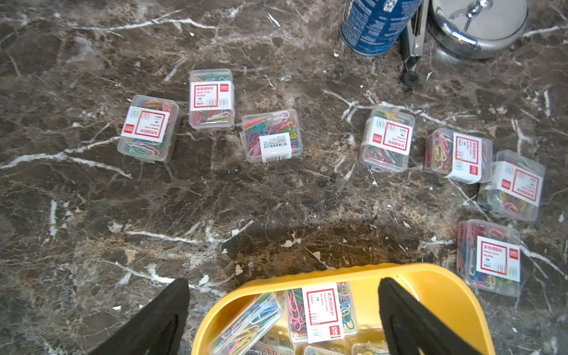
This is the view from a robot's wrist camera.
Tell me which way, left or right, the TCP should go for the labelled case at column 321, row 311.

Right

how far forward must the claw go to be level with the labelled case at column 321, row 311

5.7 centimeters

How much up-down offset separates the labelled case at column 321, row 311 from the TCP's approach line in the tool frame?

11.2 centimeters down

